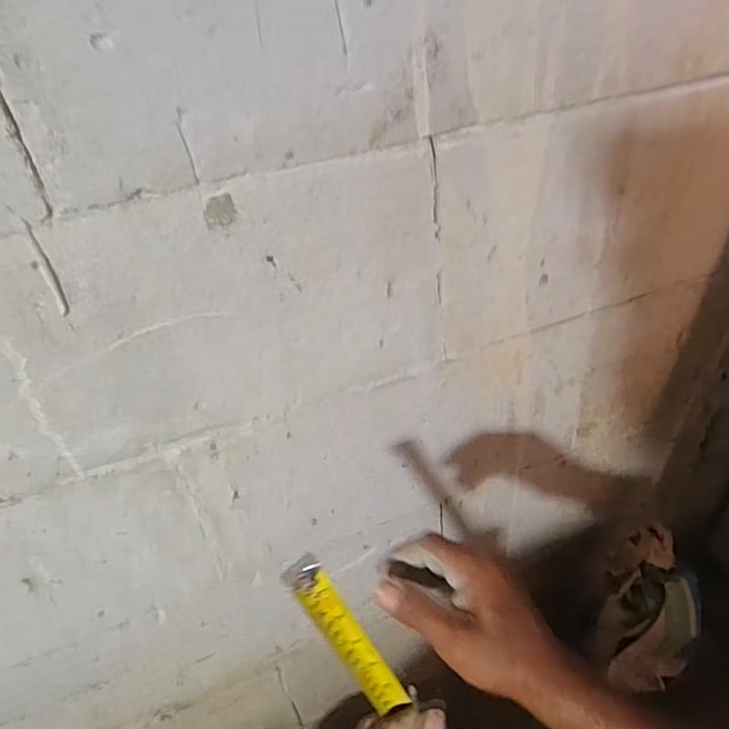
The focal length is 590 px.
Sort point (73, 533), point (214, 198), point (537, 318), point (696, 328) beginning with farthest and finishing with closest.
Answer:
1. point (696, 328)
2. point (537, 318)
3. point (73, 533)
4. point (214, 198)

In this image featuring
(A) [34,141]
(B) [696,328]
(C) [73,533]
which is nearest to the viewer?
(A) [34,141]

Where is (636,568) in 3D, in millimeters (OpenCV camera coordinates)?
(347, 260, 709)

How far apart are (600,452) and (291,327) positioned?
0.476 meters

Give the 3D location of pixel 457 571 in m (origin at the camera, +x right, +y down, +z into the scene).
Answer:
(0.059, 0.132, 0.358)

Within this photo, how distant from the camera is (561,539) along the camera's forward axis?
84.0 cm

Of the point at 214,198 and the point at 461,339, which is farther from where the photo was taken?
the point at 461,339

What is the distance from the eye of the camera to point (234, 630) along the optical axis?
66.5cm

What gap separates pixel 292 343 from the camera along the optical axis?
19.04 inches

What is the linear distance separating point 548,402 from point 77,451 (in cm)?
47.1

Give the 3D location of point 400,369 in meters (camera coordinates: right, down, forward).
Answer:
(0.034, 0.007, 0.543)

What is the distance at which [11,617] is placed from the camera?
1.743ft

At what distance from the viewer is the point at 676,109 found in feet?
1.643

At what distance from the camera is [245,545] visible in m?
0.593

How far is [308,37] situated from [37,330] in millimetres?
254

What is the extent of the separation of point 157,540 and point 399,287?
31.9 cm

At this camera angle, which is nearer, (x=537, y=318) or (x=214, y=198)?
(x=214, y=198)

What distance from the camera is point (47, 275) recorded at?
0.390 meters

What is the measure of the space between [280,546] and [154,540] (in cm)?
13.0

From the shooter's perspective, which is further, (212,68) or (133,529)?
(133,529)

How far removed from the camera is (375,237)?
0.465 meters

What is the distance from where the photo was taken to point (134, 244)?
404mm

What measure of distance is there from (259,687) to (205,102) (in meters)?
0.701
